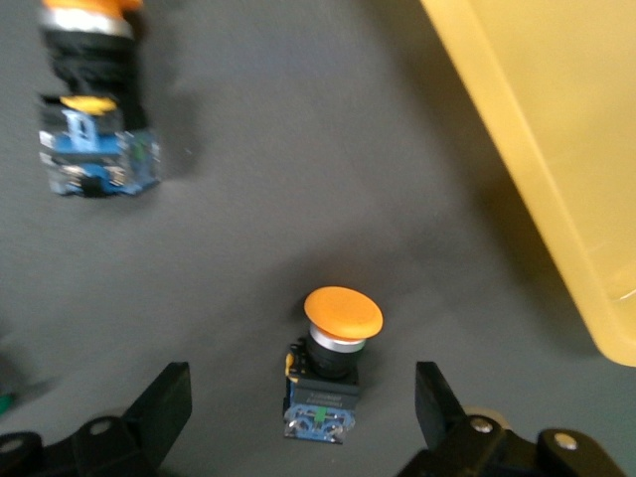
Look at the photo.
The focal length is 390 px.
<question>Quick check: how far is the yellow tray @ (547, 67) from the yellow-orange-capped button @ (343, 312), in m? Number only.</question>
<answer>0.148</answer>
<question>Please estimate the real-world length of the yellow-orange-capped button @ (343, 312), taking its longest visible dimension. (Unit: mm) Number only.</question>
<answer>39</answer>
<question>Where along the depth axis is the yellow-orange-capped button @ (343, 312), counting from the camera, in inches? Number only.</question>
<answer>7.4</answer>
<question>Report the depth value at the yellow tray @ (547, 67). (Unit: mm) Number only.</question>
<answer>174</answer>
